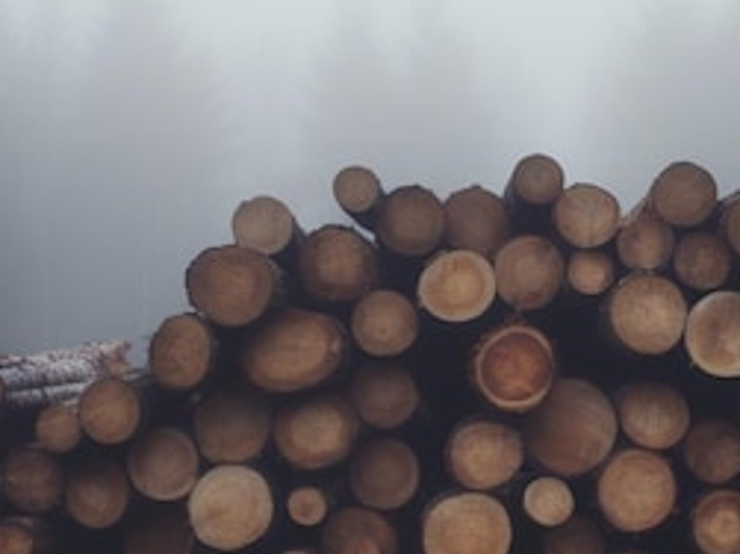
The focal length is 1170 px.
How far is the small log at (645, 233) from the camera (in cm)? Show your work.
Opposite edges: (642, 203), (642, 272)
Actual span ≈ 30.3 cm
Apparent span = 272 − 203 = 69 px
Depth = focal length × actual span / apparent span = 1170 × 30.3 / 69 = 513.8 cm
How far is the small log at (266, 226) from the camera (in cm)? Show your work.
Opposite edges: (229, 228), (301, 228)
Actual span ≈ 31.8 cm
Apparent span = 301 − 229 = 72 px
Depth = focal length × actual span / apparent span = 1170 × 31.8 / 72 = 516.8 cm
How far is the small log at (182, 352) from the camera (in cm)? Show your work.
Opposite edges: (183, 312), (183, 393)
Actual span ≈ 34.4 cm
Apparent span = 393 − 312 = 81 px
Depth = focal length × actual span / apparent span = 1170 × 34.4 / 81 = 496.9 cm
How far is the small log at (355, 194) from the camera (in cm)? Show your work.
Opposite edges: (333, 177), (382, 204)
Actual span ≈ 24.7 cm
Apparent span = √((382 − 333)² + (204 − 177)²) = 56 px
Depth = focal length × actual span / apparent span = 1170 × 24.7 / 56 = 516.1 cm
